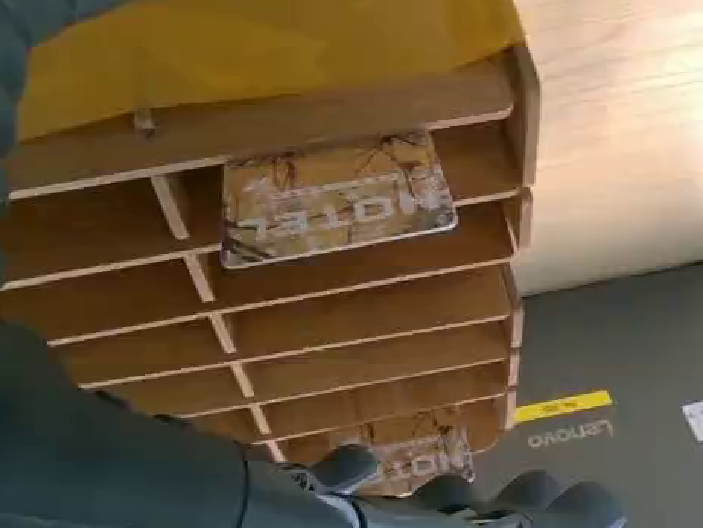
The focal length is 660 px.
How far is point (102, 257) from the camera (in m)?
0.188
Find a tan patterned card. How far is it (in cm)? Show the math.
Location: (337, 198)
Edges: (223, 217), (445, 178)
Apparent span = √((445 - 223)² + (217 - 178)²) = 225 px
Physical span ≈ 5.5 cm
Distance = focal length × physical span / apparent span = 660 × 5.5 / 225 = 16.1 cm
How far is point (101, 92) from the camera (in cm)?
16.7
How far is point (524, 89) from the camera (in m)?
0.180
